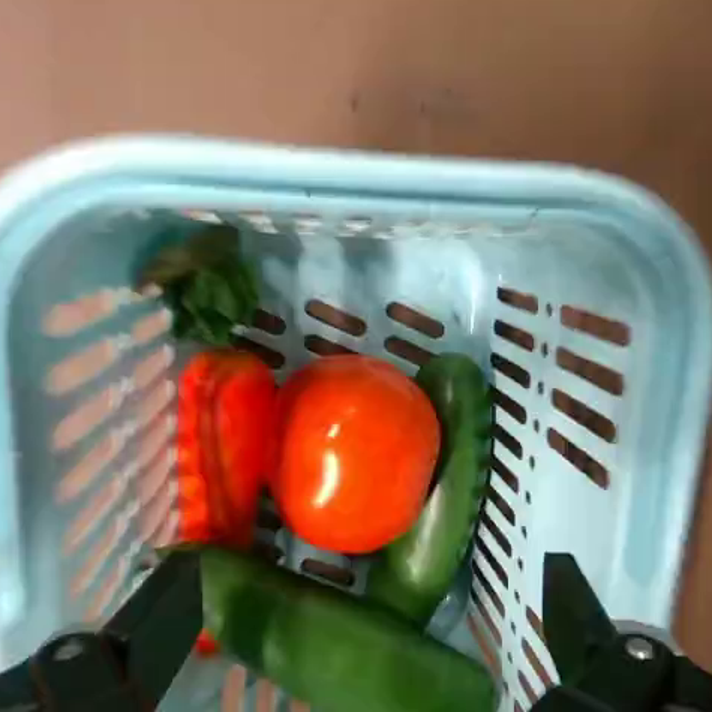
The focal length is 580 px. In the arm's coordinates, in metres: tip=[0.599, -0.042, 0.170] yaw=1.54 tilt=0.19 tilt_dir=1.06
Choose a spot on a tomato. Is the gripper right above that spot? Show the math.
Tomato: at (357, 453)
Going straight down, the gripper lands at: (352, 444)
Error right in the image: about 0.002 m
Error up in the image: about -0.003 m
Image right, in the arm's axes = (cos(yaw), sin(yaw)) = (cos(1.54), sin(1.54)) = (0.031, 1.000)
Image up, in the arm's axes = (-sin(yaw), cos(yaw)) = (-1.000, 0.031)
Move = error right * image right + error up * image up = 0.002 * (0.031, 1.000) + (-0.003) * (-1.000, 0.031) = (0.003, 0.002) m
New position = tip + move = (0.599, -0.042) + (0.003, 0.002) = (0.602, -0.040) m
Distance to move = sqrt(0.003^2 + 0.002^2) = 0.004 m
Lined up (within 0.02 m)? 0.004 < 0.02, so yes
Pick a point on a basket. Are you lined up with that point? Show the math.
Basket: at (646, 444)
Going straight down, the gripper lands at: (352, 444)
Error right in the image: about 0.087 m
Error up in the image: about 0.021 m
Image right, in the arm's axes = (cos(yaw), sin(yaw)) = (cos(1.54), sin(1.54)) = (0.031, 1.000)
Image up, in the arm's axes = (-sin(yaw), cos(yaw)) = (-1.000, 0.031)
Move = error right * image right + error up * image up = 0.087 * (0.031, 1.000) + 0.021 * (-1.000, 0.031) = (-0.018, 0.088) m
New position = tip + move = (0.599, -0.042) + (-0.018, 0.088) = (0.581, 0.046) m
Distance to move = sqrt((-0.018)^2 + 0.088^2) = 0.090 m
Lined up (within 0.02 m)? 0.090 >= 0.02, so no
